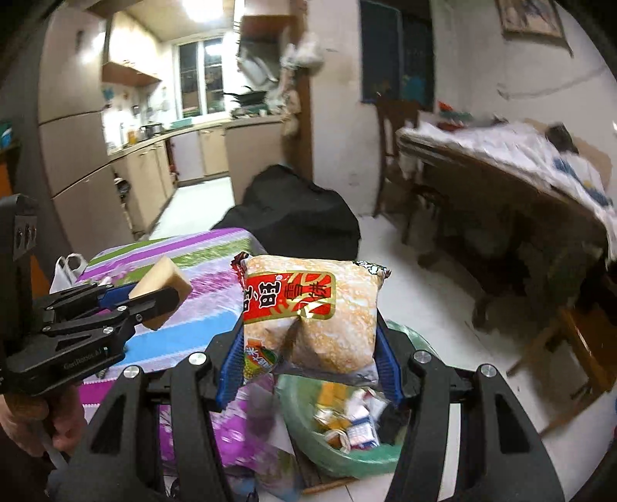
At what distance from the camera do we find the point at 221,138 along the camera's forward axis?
2.650 metres

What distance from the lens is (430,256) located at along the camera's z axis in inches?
48.64

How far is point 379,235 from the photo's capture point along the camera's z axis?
5.217ft

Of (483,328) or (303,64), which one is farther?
(303,64)

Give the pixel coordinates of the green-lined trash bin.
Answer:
[347,451]

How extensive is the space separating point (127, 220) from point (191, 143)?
185.2cm

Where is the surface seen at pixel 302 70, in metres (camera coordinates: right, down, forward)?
(-0.052, -1.149, 1.144)

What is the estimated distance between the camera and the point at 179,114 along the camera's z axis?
8.532 feet

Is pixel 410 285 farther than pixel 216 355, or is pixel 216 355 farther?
pixel 410 285

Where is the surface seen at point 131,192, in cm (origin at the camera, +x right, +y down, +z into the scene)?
(-139.6, -48.8, 140.6)

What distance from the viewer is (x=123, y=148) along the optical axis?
1.723m

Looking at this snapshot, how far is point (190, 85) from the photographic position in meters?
2.469

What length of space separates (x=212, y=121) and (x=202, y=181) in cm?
86.8

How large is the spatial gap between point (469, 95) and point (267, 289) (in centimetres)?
224.2

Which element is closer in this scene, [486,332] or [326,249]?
[486,332]

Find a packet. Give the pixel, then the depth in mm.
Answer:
[312, 309], 88 mm

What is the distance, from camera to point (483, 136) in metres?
0.793

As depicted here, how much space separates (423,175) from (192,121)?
10.131 feet

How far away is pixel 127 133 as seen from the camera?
74.47 inches
